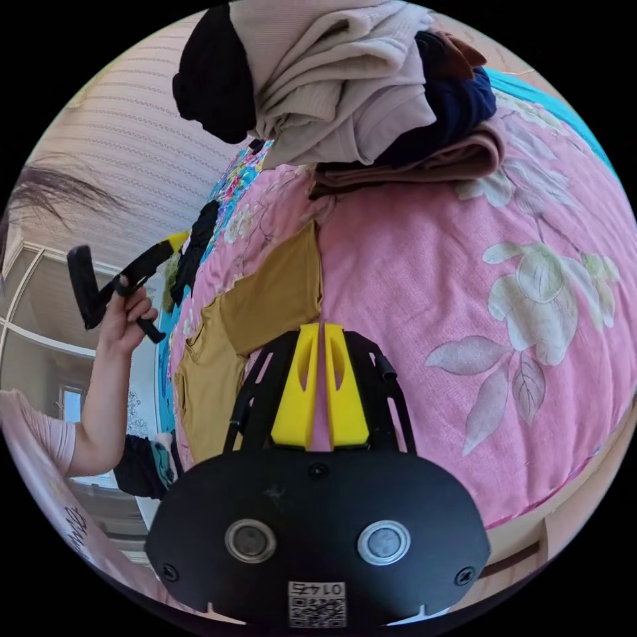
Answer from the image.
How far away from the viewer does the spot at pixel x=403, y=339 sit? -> Its depth is about 159 millimeters.
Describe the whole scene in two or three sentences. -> A black gripper with yellow fingertips reaches over a bed with a pink floral cover, where a mustard-colored garment is spread out. A pile of folded clothes in light, dark blue and brown tones sits at the top of the view. On the left, a person's arm holds up another black and yellow handheld device near a glass-paned door.
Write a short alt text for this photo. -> Fisheye view of a handheld gripper over laundry on a pink floral bed.
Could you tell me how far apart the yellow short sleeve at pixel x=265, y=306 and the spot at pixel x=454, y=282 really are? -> Looks like 273 millimeters.
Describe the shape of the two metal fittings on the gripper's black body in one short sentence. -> They are round, with a ring-like rim around a flat center.
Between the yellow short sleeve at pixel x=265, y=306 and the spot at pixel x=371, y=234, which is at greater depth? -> The yellow short sleeve at pixel x=265, y=306 is further.
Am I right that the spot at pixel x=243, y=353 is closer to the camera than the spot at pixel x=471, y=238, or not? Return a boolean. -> false
